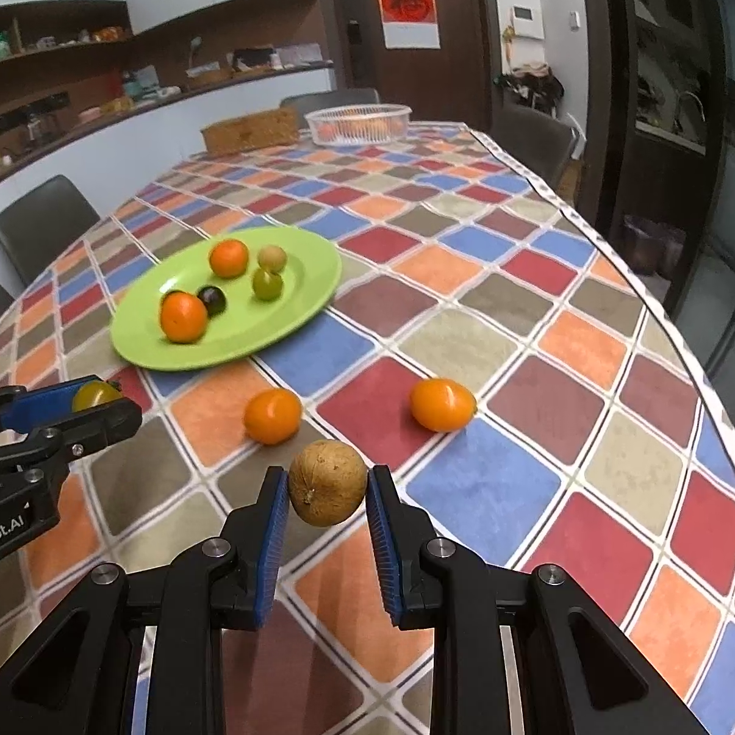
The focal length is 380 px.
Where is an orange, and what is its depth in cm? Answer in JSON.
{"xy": [272, 416], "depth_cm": 20.4}
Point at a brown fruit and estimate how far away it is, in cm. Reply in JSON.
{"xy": [326, 476], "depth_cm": 10.5}
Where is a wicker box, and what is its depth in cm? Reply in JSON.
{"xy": [276, 127], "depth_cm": 82.3}
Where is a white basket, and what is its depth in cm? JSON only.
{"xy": [363, 124], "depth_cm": 70.7}
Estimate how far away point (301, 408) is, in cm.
21.7
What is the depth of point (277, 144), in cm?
85.6
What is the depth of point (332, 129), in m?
0.74
